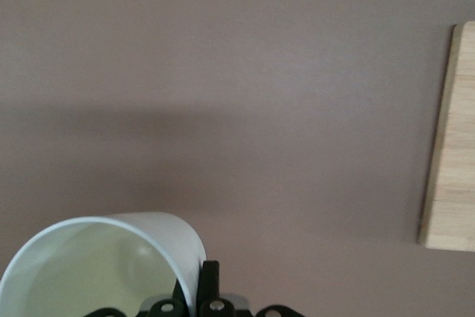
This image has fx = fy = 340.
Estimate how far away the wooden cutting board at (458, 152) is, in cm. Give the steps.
Physical span ≈ 23.5 cm
Endpoints: (458, 25), (458, 250)
Span in pixels = 250 - 25 = 225 px
Distance = focal length × physical span / span in pixels = 340 × 23.5 / 225 = 35.5 cm
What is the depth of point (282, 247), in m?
0.384
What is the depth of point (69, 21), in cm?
34.9
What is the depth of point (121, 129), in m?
0.367
